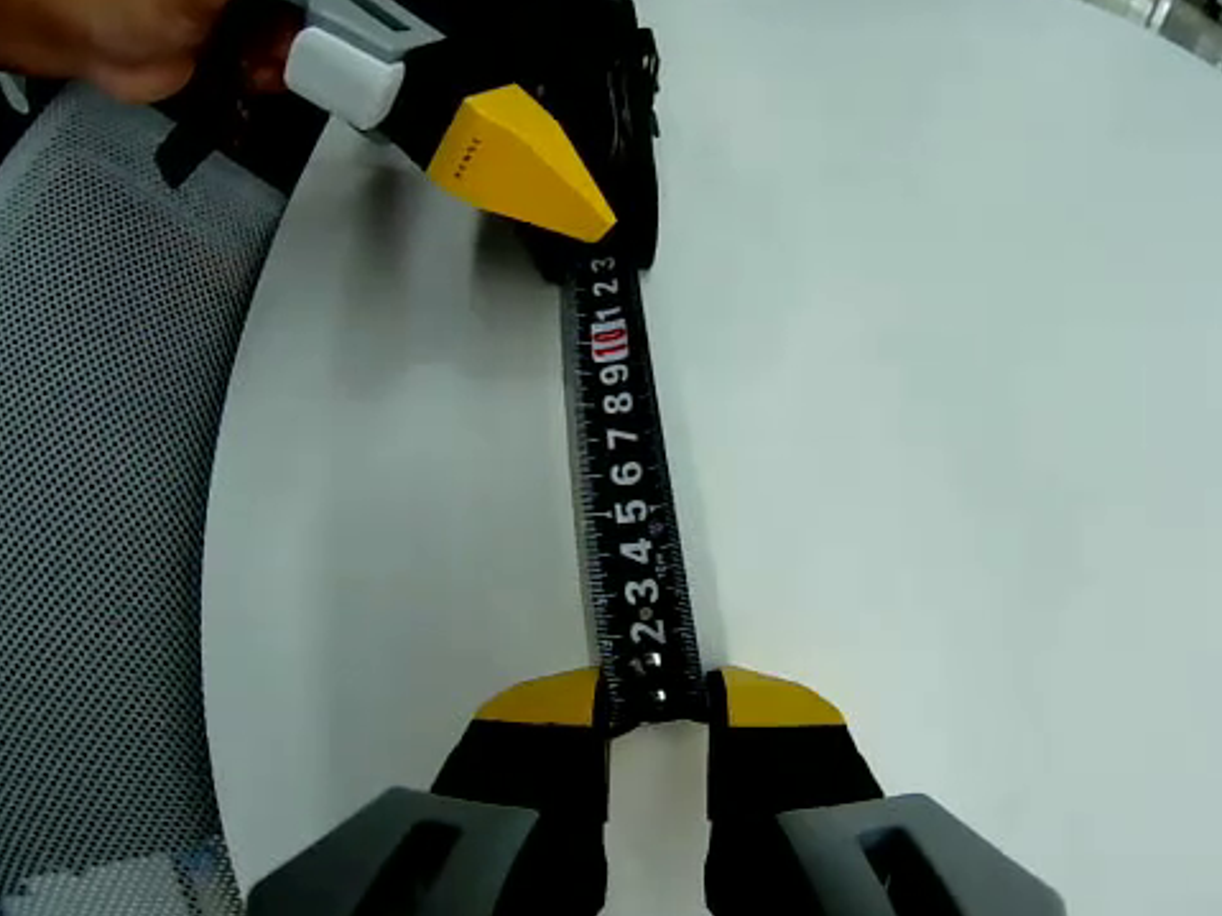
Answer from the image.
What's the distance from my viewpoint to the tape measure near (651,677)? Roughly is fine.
10 cm.
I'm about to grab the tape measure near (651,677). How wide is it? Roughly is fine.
2 cm.
